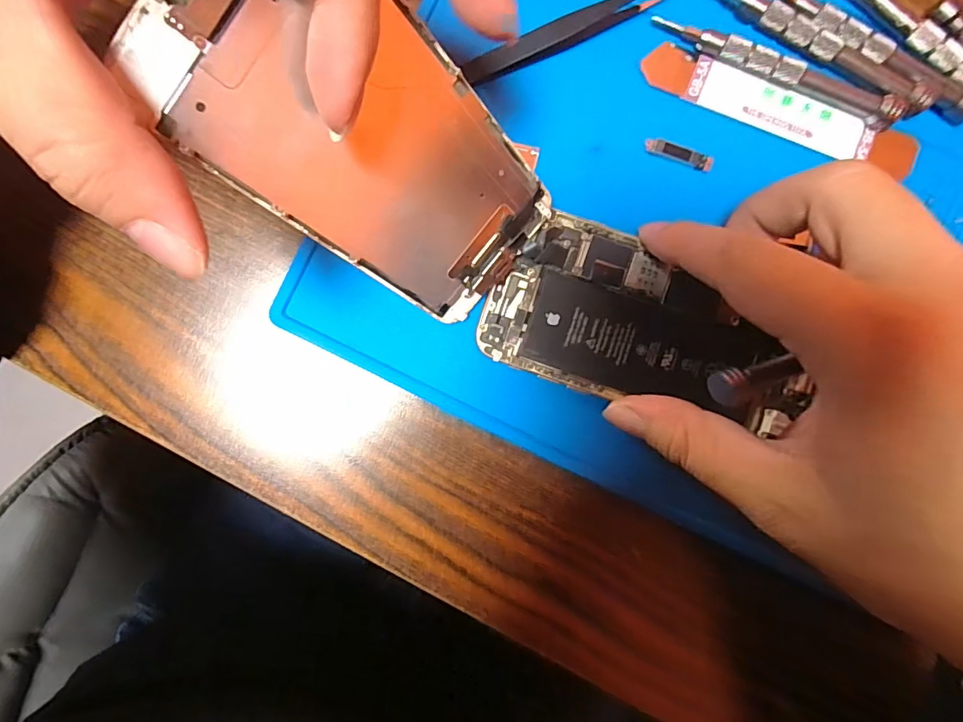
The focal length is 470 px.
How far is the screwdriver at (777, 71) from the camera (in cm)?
19.4
